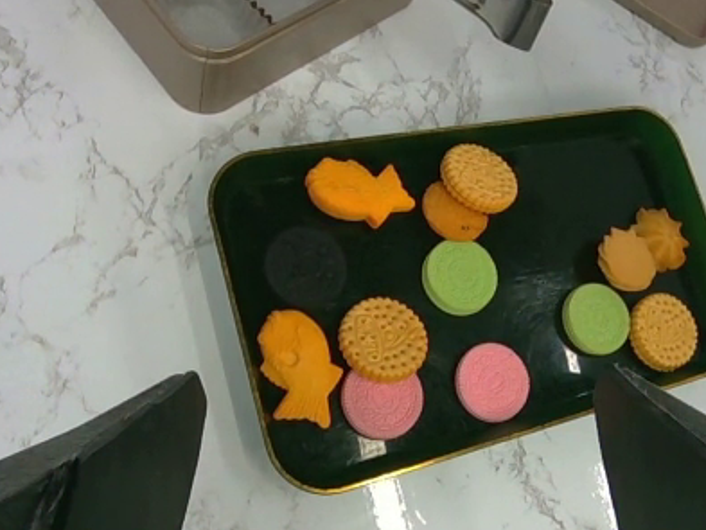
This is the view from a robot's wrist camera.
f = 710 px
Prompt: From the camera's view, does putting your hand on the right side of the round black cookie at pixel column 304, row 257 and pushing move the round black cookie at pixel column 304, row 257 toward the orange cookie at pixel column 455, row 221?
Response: no

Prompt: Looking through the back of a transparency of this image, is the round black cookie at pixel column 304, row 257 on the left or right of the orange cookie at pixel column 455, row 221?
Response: right

